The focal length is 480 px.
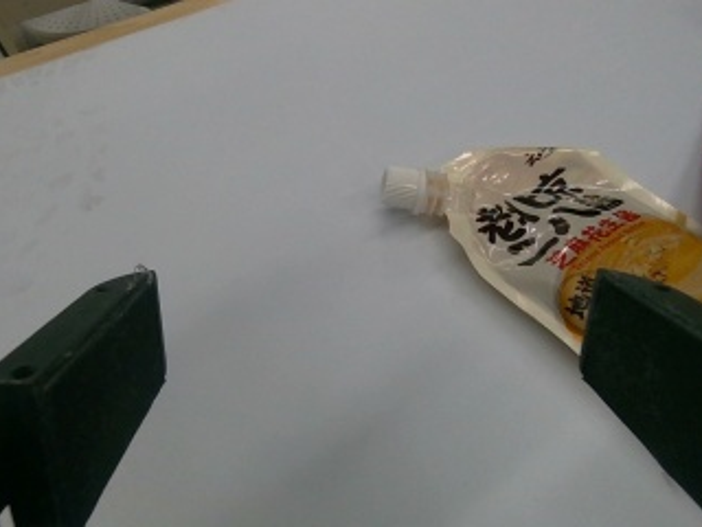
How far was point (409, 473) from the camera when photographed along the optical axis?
0.15m

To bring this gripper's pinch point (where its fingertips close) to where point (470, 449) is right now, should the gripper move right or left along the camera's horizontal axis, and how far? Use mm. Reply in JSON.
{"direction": "right", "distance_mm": 35}

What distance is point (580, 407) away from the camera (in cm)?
16.0

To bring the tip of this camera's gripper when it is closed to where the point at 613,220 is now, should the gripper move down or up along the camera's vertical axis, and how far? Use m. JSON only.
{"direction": "up", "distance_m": 0.024}

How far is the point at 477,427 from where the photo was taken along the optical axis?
15.7 centimetres

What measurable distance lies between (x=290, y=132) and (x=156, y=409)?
0.539ft

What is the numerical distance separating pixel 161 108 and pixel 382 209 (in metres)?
0.17

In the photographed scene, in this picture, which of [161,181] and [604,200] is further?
[161,181]

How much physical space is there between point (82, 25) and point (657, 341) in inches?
74.51

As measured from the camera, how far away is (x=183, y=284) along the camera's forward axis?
200 millimetres

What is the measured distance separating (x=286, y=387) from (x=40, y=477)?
0.11 metres

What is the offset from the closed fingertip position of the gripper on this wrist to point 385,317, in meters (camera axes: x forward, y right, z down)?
(0.071, 0.010, 0.013)

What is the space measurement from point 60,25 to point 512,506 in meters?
1.88

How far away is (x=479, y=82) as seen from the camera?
0.29 metres

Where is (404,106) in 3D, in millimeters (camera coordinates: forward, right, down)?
(275, 30, -90)

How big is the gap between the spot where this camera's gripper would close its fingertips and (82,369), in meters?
0.06

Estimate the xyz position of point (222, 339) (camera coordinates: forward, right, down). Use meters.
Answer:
(0.182, -0.050, 0.029)

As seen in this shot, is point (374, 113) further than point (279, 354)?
Yes

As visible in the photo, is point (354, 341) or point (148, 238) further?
point (148, 238)

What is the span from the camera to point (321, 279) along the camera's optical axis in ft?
0.65

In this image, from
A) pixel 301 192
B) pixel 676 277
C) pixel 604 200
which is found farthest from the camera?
pixel 301 192

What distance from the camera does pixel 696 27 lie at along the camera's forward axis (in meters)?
0.31

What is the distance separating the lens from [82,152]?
0.26m

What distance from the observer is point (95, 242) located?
0.22 m

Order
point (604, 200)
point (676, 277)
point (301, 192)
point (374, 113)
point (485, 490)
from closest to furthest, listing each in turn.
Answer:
point (485, 490)
point (676, 277)
point (604, 200)
point (301, 192)
point (374, 113)

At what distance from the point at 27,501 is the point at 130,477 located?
0.334ft

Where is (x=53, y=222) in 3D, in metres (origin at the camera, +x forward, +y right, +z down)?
(0.228, -0.148, -0.020)
